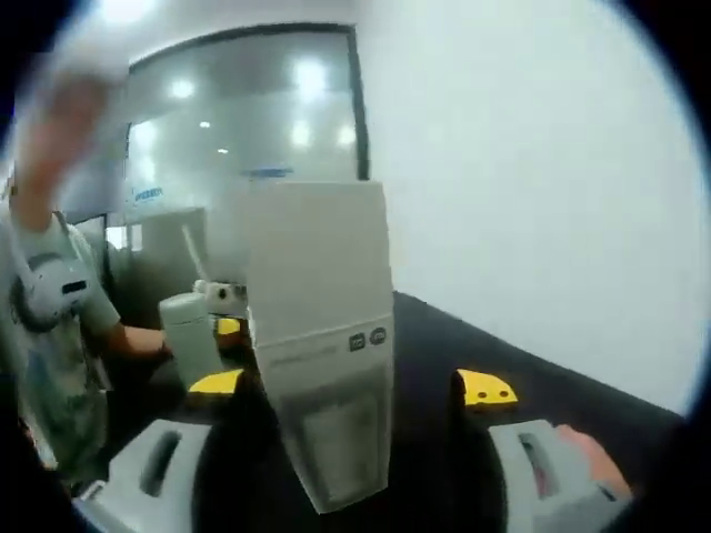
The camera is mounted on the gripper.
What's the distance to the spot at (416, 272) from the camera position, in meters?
Around 0.739 m.

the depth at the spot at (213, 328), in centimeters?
Its depth is about 33.5 cm.

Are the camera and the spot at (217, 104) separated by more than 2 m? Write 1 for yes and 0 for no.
0

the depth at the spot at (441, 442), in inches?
Estimated at 7.4 in.

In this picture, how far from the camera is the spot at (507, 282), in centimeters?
Around 39.4 cm.

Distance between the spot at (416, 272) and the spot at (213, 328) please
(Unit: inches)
That's roughly 23.6 in.

